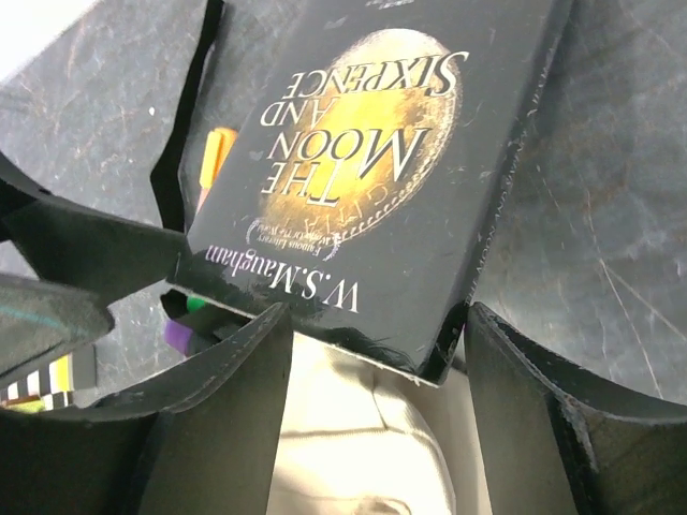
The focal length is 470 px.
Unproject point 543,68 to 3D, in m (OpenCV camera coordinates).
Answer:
(0.070, -0.066, 0.156)

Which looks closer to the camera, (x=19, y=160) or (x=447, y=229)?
(x=447, y=229)

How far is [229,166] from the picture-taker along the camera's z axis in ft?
0.773

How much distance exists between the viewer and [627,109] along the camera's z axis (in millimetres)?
184

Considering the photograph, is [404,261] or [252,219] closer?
[404,261]

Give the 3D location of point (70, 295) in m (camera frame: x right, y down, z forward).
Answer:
(-0.082, 0.012, 0.147)

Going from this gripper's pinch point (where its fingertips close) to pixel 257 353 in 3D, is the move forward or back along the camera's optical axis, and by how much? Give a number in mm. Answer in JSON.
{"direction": "back", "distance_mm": 42}

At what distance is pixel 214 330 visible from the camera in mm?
338

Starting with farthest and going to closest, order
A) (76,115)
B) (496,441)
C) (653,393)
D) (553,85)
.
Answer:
(76,115), (553,85), (653,393), (496,441)

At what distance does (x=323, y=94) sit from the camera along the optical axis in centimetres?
21.3

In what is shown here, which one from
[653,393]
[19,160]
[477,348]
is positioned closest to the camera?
[477,348]

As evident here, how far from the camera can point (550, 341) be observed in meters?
0.202

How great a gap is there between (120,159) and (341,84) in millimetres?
343

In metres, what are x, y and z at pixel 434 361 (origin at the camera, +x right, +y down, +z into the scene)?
(0.027, 0.031, 0.136)

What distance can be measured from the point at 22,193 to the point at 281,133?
12.8 cm

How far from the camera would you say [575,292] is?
0.640 ft

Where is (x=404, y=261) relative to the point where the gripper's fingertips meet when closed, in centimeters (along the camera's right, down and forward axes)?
(0.9, -1.6, 0.2)

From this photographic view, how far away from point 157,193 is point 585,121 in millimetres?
319

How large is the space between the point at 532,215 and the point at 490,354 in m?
0.119

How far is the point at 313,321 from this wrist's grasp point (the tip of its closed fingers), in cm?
2.6

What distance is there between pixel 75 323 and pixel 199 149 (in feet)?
0.859

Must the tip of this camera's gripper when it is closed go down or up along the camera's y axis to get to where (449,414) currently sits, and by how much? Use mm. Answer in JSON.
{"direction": "down", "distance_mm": 56}

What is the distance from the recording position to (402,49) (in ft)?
0.633

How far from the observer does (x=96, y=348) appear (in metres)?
0.495

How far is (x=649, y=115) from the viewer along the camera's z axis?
0.586ft

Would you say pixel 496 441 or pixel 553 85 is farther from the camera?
pixel 553 85

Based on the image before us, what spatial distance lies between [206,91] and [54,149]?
0.313 meters
